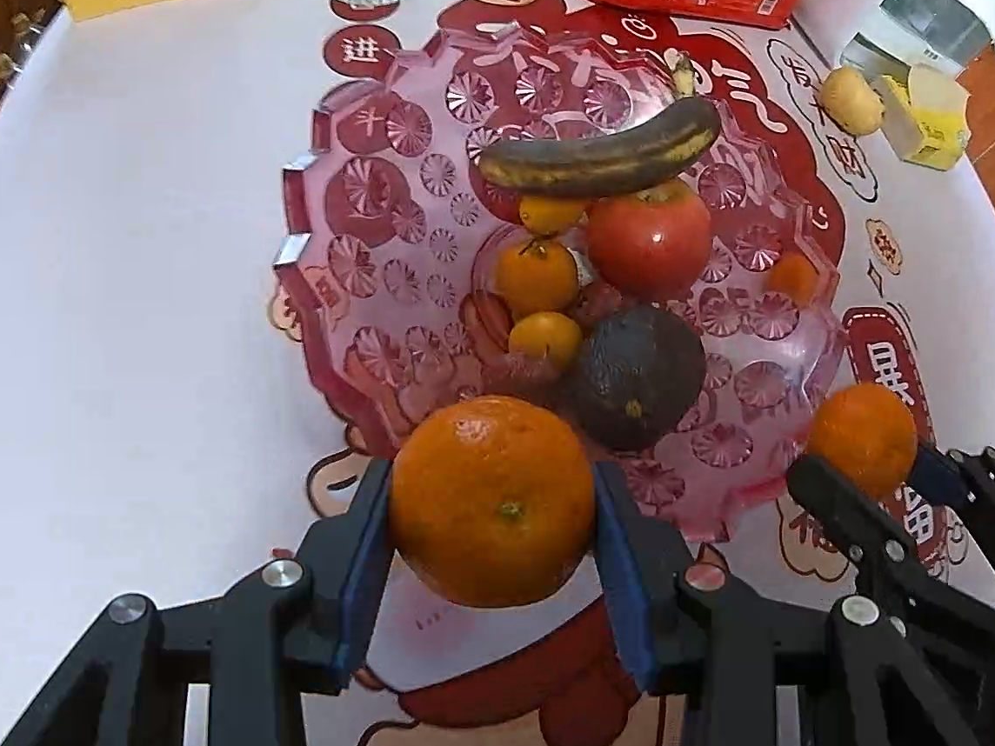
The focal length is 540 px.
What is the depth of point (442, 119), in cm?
26.5
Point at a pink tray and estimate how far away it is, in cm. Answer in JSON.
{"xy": [384, 266], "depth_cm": 23.7}
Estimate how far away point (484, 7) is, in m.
0.373
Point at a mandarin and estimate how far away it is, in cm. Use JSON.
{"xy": [490, 509], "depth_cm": 9.5}
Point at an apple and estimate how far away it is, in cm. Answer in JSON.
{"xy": [651, 238], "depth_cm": 24.1}
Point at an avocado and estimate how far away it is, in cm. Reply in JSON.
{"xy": [636, 376], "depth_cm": 19.7}
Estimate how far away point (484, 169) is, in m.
0.265
